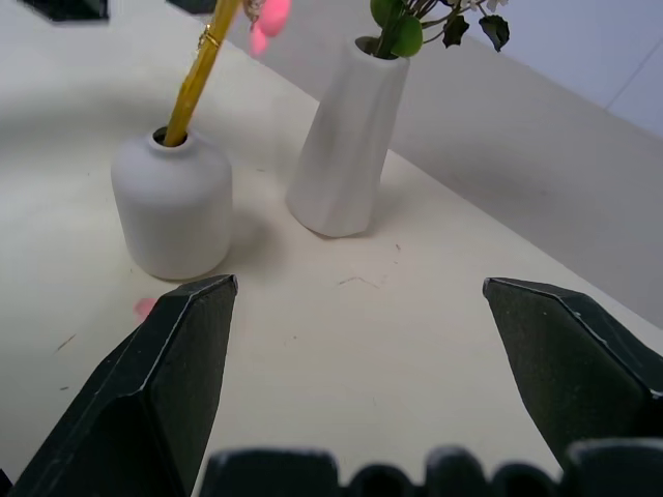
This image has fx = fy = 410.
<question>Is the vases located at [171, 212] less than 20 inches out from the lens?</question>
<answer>yes</answer>
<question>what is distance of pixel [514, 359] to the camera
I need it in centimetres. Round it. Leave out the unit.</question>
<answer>9</answer>
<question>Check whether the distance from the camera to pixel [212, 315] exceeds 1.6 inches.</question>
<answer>yes</answer>
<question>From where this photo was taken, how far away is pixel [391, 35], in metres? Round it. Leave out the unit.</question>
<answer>0.25</answer>
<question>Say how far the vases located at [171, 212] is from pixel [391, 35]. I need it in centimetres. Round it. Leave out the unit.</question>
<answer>17</answer>
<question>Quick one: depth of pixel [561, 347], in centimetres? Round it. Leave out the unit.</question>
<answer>7</answer>
